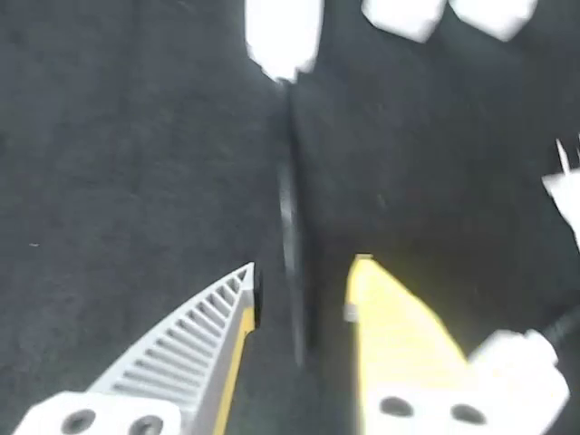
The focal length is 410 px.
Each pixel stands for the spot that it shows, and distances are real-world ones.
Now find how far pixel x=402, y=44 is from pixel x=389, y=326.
15.4 cm
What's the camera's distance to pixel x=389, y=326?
9.5 cm
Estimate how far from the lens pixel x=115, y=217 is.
18.0 cm
